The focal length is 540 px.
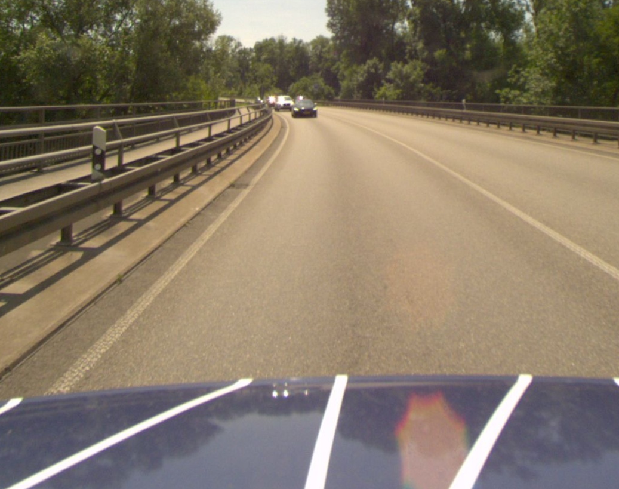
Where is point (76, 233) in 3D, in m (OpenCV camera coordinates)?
(-2.16, -0.13, 5.36)

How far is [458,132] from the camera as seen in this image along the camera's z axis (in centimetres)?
2224

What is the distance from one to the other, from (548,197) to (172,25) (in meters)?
34.8

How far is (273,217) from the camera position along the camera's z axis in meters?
8.00

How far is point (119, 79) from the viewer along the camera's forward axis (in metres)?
34.0

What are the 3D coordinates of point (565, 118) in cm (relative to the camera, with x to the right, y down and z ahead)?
(914, -434, 1837)

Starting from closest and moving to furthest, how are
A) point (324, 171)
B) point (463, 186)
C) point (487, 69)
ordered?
point (463, 186) < point (324, 171) < point (487, 69)

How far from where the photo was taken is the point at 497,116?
21.6 meters

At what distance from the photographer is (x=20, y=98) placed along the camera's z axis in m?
33.7

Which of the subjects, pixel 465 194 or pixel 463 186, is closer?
pixel 465 194

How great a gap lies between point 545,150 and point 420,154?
3.57 m

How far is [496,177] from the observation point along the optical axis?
34.3ft

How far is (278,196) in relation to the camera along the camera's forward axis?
9.52 m

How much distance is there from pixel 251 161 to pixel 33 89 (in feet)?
92.6

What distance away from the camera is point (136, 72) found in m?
35.4

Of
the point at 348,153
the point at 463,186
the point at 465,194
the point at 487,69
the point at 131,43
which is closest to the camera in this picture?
the point at 465,194

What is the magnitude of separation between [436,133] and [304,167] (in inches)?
414

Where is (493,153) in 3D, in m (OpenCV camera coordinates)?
(5.03, -2.41, 14.38)

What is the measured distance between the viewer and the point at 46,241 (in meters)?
4.87

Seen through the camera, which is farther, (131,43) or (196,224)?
(131,43)

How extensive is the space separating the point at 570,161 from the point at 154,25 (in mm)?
33103

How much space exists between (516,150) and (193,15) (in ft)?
90.4
